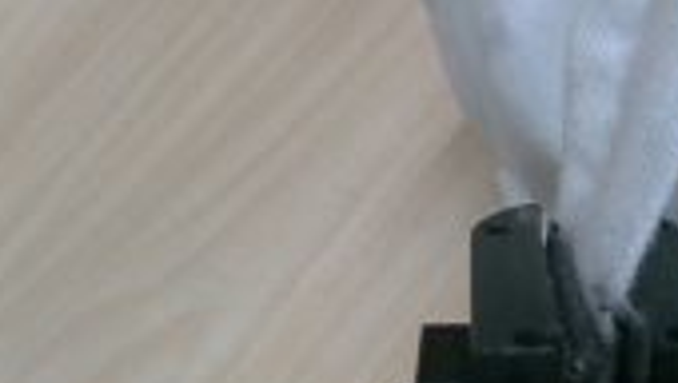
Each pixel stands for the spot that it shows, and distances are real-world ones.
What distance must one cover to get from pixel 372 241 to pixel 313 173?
2.7 centimetres

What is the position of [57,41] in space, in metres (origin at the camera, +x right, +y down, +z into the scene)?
(-0.081, -0.044, 0.277)

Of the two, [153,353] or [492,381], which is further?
[153,353]

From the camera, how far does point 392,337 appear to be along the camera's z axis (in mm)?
245

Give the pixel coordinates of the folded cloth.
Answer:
[636, 161]

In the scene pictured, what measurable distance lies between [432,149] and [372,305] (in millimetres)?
48

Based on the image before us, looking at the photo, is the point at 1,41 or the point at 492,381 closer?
the point at 492,381

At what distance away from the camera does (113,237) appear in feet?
0.86

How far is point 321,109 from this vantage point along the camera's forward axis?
0.26 metres

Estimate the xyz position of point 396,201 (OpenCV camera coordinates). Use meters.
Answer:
(0.017, 0.003, 0.251)

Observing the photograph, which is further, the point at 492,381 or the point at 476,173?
the point at 476,173

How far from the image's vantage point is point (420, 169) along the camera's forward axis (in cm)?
25.2

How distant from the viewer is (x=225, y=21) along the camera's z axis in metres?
0.27

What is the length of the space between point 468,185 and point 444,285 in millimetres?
30

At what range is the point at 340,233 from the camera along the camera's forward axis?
0.25 meters

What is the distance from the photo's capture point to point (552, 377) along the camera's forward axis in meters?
0.08

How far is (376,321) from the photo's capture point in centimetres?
24.6
